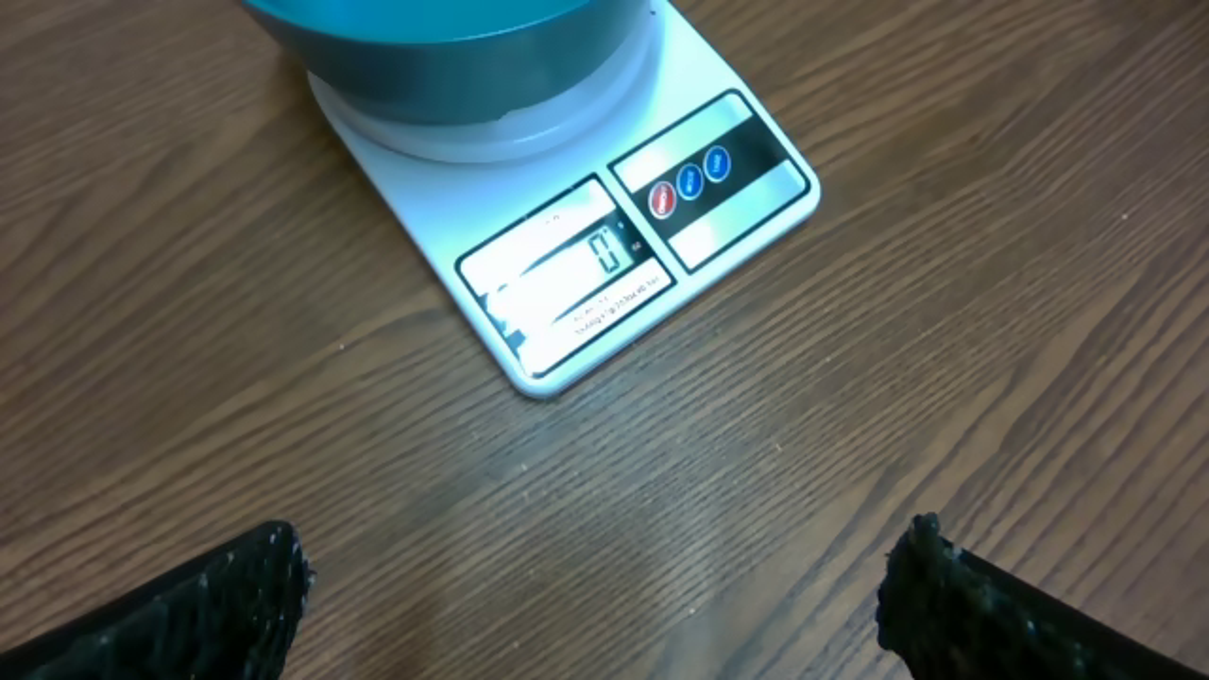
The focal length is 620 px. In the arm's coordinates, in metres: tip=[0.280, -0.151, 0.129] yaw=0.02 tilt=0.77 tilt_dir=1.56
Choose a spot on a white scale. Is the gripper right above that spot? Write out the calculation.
White scale: pixel (586, 206)
Going straight down, the gripper lands at: (591, 550)
Offset right in the picture ~ -0.005 m
Offset up in the picture ~ 0.128 m
Picture right, in the arm's axes = (cos(yaw), sin(yaw)) = (cos(0.02), sin(0.02)) = (1.000, 0.020)
Picture up, in the arm's axes = (-sin(yaw), cos(yaw)) = (-0.020, 1.000)
Move = offset right * picture right + offset up * picture up = -0.005 * (1.000, 0.020) + 0.128 * (-0.020, 1.000) = (-0.008, 0.128) m
Goal = tip + move = (0.280, -0.151) + (-0.008, 0.128) = (0.272, -0.023) m
Distance to move = sqrt((-0.008)**2 + 0.128**2) = 0.128 m
Lined up (within 0.02 m)? 0.128 >= 0.02, so no
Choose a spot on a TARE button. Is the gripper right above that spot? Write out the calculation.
TARE button: pixel (715, 157)
Going straight down, the gripper lands at: (591, 550)
Offset right in the picture ~ 0.047 m
Offset up in the picture ~ 0.153 m
Picture right, in the arm's axes = (cos(yaw), sin(yaw)) = (cos(0.02), sin(0.02)) = (1.000, 0.020)
Picture up, in the arm's axes = (-sin(yaw), cos(yaw)) = (-0.020, 1.000)
Move = offset right * picture right + offset up * picture up = 0.047 * (1.000, 0.020) + 0.153 * (-0.020, 1.000) = (0.044, 0.154) m
Goal = tip + move = (0.280, -0.151) + (0.044, 0.154) = (0.324, 0.003) m
Distance to move = sqrt(0.044**2 + 0.154**2) = 0.160 m
Lined up (within 0.02 m)? 0.160 >= 0.02, so no
